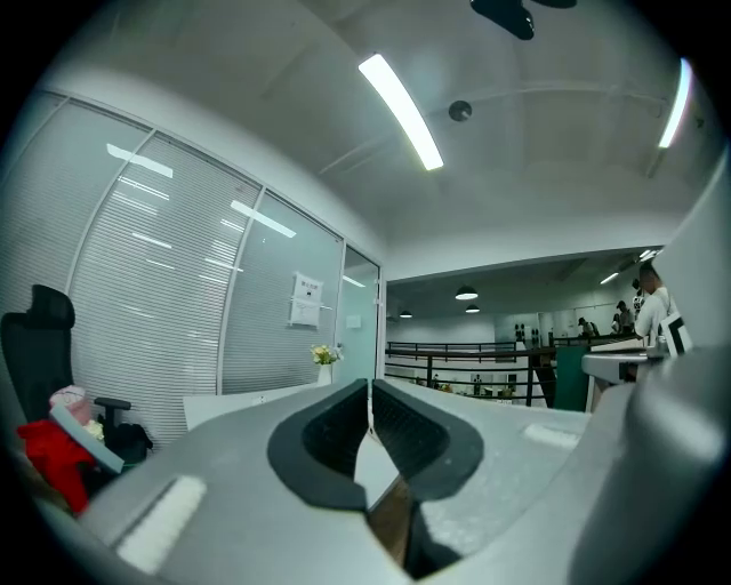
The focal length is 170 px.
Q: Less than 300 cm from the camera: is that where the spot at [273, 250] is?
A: yes
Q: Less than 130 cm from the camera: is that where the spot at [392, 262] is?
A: no
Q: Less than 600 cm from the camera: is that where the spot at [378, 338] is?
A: yes
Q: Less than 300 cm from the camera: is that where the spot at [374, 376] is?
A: yes
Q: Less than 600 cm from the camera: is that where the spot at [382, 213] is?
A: yes
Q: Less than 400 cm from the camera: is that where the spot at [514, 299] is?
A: no
